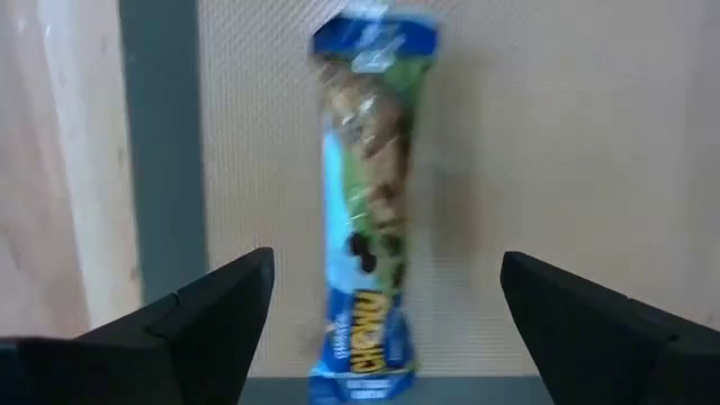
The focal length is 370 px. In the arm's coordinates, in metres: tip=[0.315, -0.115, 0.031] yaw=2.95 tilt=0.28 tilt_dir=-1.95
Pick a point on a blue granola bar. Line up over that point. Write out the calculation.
Blue granola bar: at (370, 214)
Going straight down, the gripper lands at: (387, 253)
Gap right in the picture ≈ -0.007 m
Gap up in the picture ≈ 0.015 m
Picture right, in the arm's axes = (cos(yaw), sin(yaw)) = (cos(2.95), sin(2.95)) = (-0.982, 0.190)
Picture up, in the arm's axes = (-sin(yaw), cos(yaw)) = (-0.190, -0.982)
Move = gap right × picture right + gap up × picture up = -0.007 × (-0.982, 0.190) + 0.015 × (-0.190, -0.982) = (0.004, -0.016) m
New position = tip + move = (0.315, -0.115) + (0.004, -0.016) = (0.319, -0.131) m
Length of the move = √(0.004² + (-0.016)²) = 0.016 m
Lined up before moving (within 0.02 m)? 0.016 < 0.02, so yes
